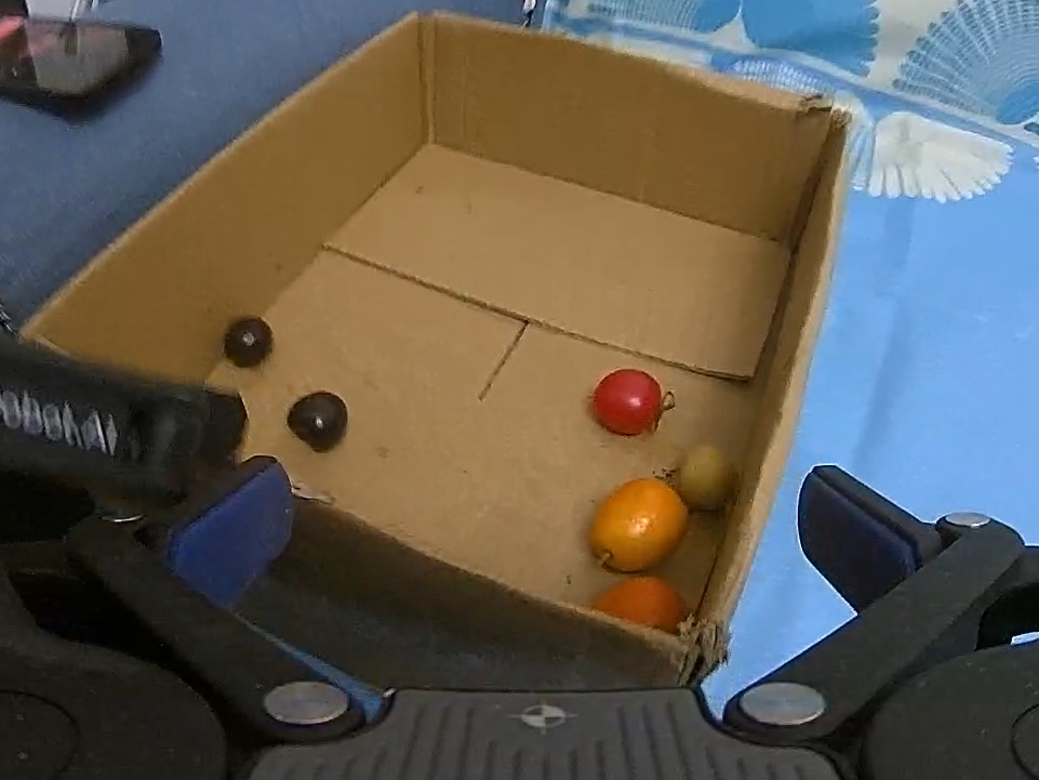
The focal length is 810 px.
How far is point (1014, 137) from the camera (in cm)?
63.3
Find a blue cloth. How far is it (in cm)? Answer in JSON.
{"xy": [34, 195], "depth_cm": 32.8}
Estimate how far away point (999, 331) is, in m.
0.471
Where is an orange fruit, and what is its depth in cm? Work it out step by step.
Pixel: (635, 532)
Edges: (601, 562), (673, 490)
Apparent size = sqrt((673 - 601)**2 + (562 - 490)**2) = 102 px
Real size ~ 4.1 cm
Distance = focal length * real size / apparent size = 810 * 4.1 / 102 = 32.6 cm
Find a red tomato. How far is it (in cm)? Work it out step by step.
Pixel: (628, 405)
Edges: (604, 377), (653, 426)
Apparent size = sqrt((653 - 604)**2 + (426 - 377)**2) = 69 px
Real size ~ 3.2 cm
Distance = focal length * real size / apparent size = 810 * 3.2 / 69 = 37.6 cm
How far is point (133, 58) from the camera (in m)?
0.373
